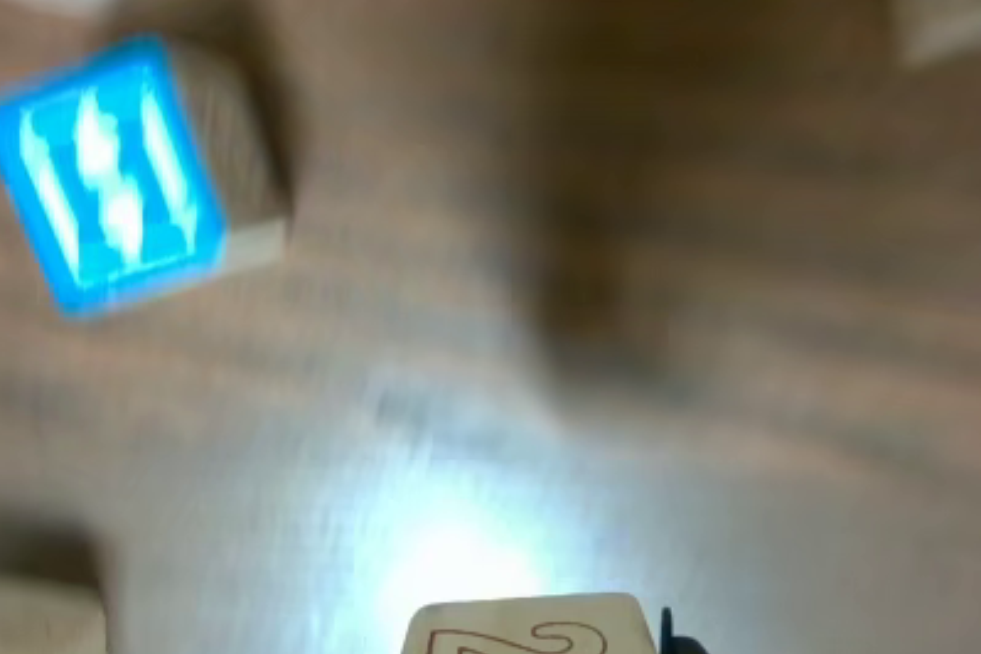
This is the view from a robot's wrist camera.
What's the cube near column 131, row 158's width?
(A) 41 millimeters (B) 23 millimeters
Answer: (A) 41 millimeters
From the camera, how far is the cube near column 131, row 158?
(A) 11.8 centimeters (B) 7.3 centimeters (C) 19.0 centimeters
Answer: (A) 11.8 centimeters
